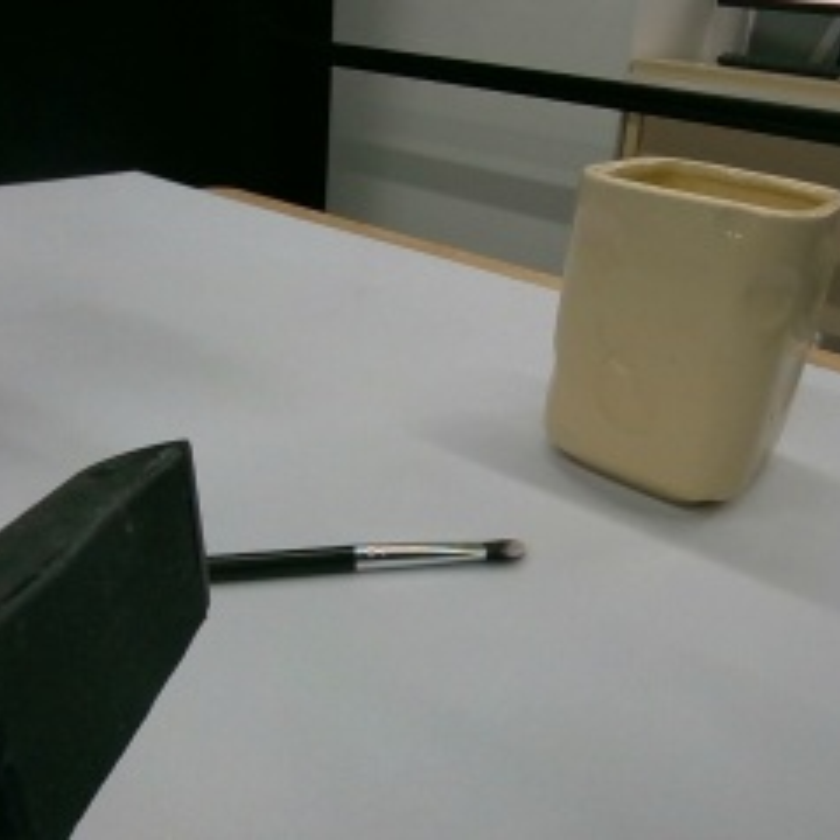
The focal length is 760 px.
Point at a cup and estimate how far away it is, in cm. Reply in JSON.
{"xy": [691, 330], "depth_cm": 24.3}
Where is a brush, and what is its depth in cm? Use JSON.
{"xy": [365, 561], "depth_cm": 23.0}
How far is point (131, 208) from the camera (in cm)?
57.7
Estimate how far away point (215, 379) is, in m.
0.332
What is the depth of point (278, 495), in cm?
25.9
